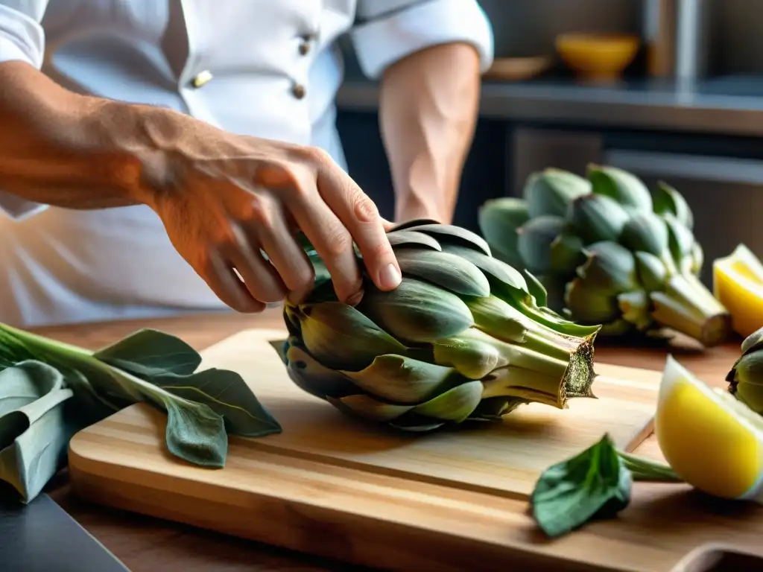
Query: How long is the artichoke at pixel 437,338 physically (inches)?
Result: I'd guess 6.3 in.
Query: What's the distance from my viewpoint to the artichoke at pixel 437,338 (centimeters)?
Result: Around 81.2 cm.
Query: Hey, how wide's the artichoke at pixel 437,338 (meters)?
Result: About 0.102 m, judging by the image.
